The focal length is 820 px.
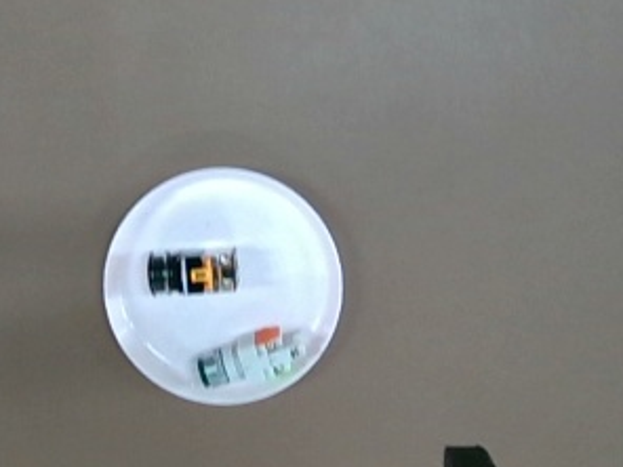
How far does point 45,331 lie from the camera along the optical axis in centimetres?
65.0

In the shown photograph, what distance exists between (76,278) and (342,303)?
0.212 meters

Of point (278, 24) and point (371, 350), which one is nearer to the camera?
point (278, 24)

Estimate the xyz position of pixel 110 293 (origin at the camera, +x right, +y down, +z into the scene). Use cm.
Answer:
(-15.7, 4.6, 63.0)

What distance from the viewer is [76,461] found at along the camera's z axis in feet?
2.188

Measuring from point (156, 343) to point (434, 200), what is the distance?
0.809 ft

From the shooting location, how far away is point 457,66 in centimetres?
63.0

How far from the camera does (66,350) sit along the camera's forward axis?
652 mm

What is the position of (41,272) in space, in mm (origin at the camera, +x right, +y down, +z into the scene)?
(-216, 31, 642)

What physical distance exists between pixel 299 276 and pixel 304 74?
158 millimetres

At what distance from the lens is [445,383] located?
2.195 ft

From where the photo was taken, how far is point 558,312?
0.664 metres

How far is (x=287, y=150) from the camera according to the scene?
2.084ft

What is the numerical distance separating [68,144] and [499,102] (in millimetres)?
338

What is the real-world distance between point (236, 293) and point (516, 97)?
10.48 inches

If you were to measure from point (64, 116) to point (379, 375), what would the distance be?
0.324 m

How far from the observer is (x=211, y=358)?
639mm

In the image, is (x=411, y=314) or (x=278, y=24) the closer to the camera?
(x=278, y=24)

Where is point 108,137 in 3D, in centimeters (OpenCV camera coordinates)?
(-16.0, -7.5, 62.8)

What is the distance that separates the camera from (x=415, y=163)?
2.102 ft
